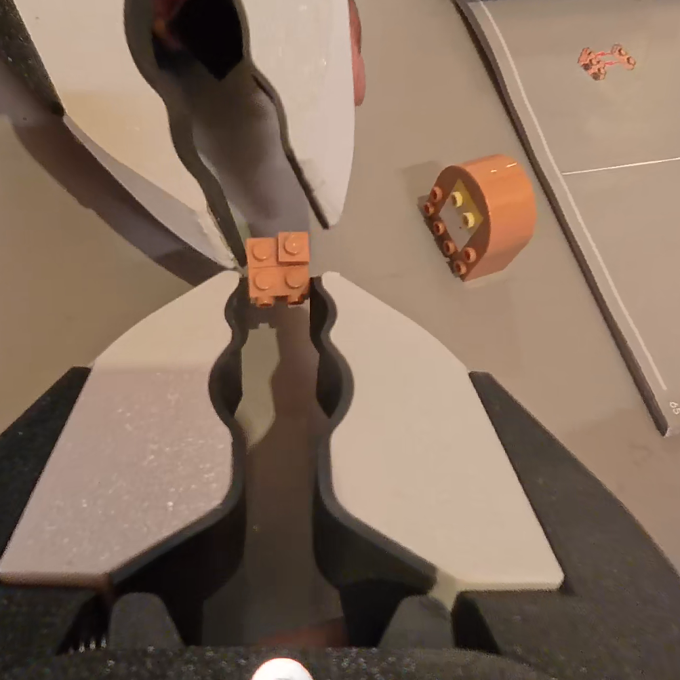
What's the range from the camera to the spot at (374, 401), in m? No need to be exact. 0.09 m
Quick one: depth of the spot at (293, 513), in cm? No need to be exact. 15 cm
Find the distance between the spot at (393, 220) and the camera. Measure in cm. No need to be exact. 19 cm
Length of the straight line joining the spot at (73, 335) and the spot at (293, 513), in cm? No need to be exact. 8 cm
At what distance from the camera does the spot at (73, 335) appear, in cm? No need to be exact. 16 cm
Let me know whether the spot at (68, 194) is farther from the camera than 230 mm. No
